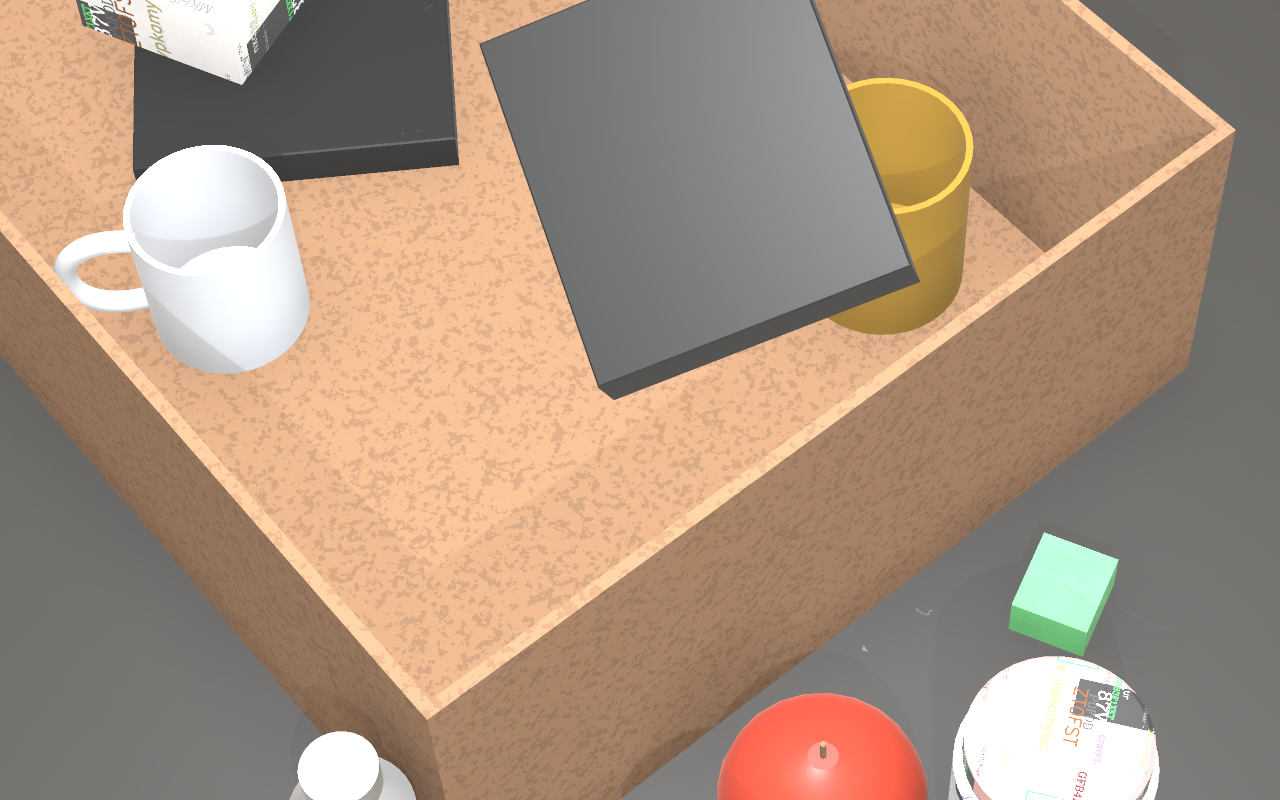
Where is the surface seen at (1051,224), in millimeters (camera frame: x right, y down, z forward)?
(185, -79, 1301)

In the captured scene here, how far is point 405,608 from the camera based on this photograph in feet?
4.05

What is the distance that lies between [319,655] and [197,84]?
0.37m

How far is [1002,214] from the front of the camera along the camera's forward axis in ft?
4.38

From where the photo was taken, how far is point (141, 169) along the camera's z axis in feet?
4.42

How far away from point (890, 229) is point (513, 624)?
23.1cm

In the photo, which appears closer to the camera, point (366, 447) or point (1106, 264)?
point (1106, 264)

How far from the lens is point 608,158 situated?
48.03 inches

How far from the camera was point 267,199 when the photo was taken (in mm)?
1294

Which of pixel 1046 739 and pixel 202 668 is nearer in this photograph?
pixel 1046 739

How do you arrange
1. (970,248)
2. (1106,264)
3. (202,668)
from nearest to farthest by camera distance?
(1106,264) < (202,668) < (970,248)

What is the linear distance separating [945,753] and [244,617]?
294 mm

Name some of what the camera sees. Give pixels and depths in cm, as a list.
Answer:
- block (1063, 594): 120.5 cm
- box (695, 177): 121.1 cm

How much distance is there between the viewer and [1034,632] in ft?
3.98

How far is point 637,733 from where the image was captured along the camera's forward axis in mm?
1152

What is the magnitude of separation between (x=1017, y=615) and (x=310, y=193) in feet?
1.29

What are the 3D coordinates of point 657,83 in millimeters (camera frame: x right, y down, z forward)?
(7, -133, 1221)

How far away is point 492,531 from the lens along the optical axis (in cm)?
125.4
